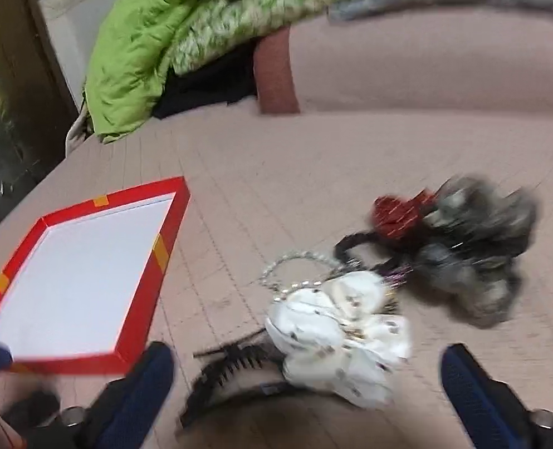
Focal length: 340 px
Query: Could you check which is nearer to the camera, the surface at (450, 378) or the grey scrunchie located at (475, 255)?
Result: The surface at (450, 378)
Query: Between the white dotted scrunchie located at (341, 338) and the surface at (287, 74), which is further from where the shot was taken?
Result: The surface at (287, 74)
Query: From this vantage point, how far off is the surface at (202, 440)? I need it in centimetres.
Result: Approx. 18 centimetres
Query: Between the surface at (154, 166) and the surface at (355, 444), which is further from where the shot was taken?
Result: The surface at (154, 166)
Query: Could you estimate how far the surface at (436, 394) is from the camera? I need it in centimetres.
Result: Approx. 17 centimetres
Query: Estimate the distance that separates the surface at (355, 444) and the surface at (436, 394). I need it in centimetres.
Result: Approx. 6 centimetres
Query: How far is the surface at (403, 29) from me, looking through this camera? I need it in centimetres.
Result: Approx. 50 centimetres
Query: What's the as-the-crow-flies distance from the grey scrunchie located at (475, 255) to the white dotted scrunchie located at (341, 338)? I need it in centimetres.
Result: Approx. 12 centimetres
